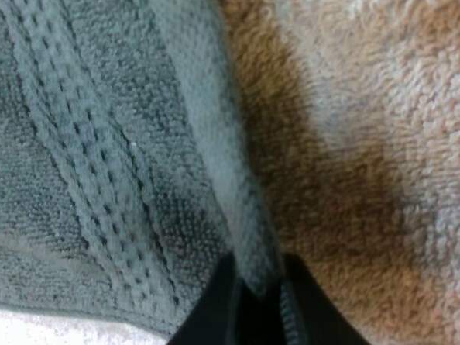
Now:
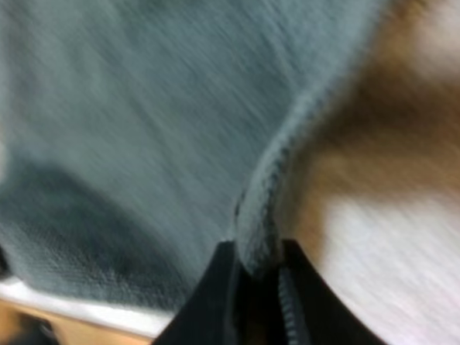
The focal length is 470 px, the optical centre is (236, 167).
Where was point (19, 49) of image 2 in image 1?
out of view
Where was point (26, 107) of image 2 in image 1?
out of view
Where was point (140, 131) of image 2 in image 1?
out of view
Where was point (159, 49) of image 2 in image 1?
out of view
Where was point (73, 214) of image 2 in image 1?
out of view
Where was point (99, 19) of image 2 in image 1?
out of view
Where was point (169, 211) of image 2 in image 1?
out of view
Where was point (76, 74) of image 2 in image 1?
out of view
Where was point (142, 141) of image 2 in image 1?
out of view
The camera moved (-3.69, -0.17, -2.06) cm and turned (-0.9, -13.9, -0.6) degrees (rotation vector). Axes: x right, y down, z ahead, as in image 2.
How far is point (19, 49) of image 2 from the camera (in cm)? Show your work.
In image 1: out of view, so can't triangulate
Estimated depth ≈ 31.0 cm
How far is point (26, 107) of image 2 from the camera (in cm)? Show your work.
In image 1: out of view, so can't triangulate
Estimated depth ≈ 32.9 cm
